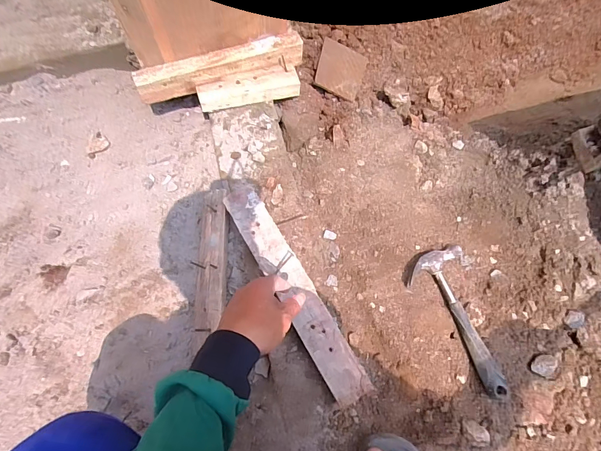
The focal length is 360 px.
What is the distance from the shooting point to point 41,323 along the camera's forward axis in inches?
23.96

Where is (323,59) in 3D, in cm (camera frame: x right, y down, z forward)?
(5.2, -37.9, 81.4)

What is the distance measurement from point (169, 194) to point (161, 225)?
0.067 m

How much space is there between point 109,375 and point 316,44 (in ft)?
2.673

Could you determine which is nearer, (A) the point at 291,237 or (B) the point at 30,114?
(A) the point at 291,237

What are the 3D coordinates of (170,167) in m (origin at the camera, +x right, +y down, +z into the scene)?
(-0.279, -0.124, 0.759)

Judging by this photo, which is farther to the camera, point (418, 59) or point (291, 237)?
point (418, 59)

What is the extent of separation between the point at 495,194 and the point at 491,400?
1.177 ft

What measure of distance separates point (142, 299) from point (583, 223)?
77.3 cm

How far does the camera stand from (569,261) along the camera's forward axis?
23.96 inches

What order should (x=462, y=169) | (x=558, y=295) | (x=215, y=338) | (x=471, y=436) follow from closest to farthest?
1. (x=215, y=338)
2. (x=471, y=436)
3. (x=558, y=295)
4. (x=462, y=169)

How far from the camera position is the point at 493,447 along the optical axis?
1.804ft

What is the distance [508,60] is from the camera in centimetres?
88.4

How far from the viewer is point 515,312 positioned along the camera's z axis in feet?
1.983

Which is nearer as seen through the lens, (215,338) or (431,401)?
(215,338)

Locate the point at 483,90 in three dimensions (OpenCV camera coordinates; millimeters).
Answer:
(434, -320, 848)

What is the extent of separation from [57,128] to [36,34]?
0.236 metres

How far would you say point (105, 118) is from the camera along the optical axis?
0.794 m

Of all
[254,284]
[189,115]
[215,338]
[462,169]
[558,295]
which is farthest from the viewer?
[189,115]

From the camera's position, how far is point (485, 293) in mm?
622

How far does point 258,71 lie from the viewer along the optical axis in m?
0.732

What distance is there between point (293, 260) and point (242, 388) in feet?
0.898

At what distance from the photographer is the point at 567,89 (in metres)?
0.835
